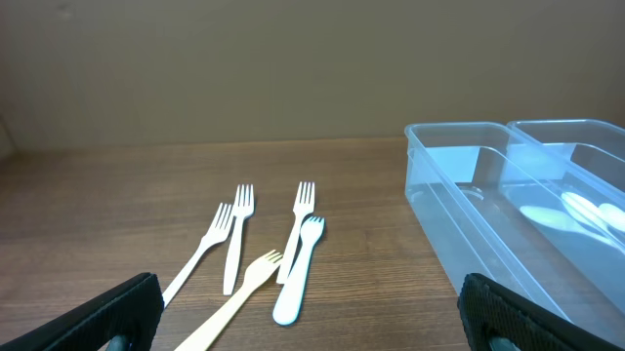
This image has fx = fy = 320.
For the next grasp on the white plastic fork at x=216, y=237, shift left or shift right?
left

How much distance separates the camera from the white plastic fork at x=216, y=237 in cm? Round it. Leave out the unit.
38

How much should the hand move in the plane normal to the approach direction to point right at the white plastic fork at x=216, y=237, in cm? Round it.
12 left / 16 down

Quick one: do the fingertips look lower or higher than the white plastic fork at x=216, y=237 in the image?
lower

